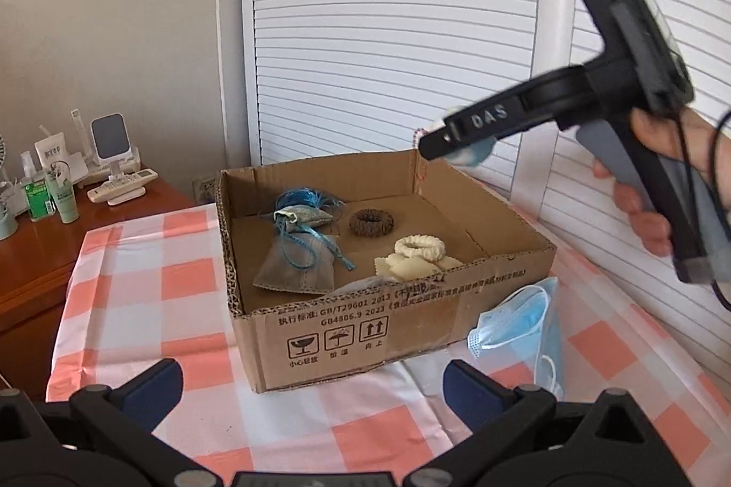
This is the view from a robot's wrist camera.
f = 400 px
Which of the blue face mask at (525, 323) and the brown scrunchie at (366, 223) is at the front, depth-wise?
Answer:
The blue face mask is nearer.
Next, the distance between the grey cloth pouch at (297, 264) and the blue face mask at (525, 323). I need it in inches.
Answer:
Looks like 7.7 inches.
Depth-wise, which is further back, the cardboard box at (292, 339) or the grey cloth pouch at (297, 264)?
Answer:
The grey cloth pouch.
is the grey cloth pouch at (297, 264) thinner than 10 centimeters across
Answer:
Yes.
